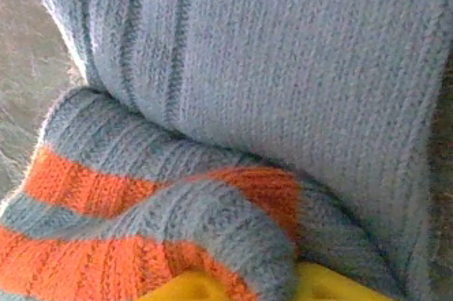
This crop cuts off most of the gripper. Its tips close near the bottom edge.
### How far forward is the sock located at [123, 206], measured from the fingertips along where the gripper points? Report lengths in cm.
1.3 cm along the approach axis.

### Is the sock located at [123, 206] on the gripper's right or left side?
Left, as far as I can tell.

